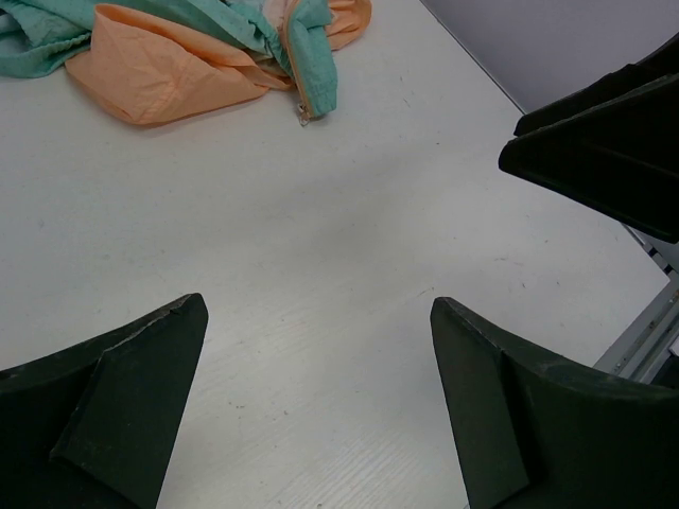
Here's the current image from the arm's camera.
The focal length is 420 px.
The teal fabric at column 46, row 32 is on the left or the right of the end effector?
[A] left [B] right
Answer: A
Question for the scene: gripper goes 20cm ahead in its facing direction — is the teal fabric at column 46, row 32 still beyond it?
[A] Yes [B] No
Answer: A
Are the gripper fingertips closer than 20cm to the zipper?
[A] No [B] Yes
Answer: A
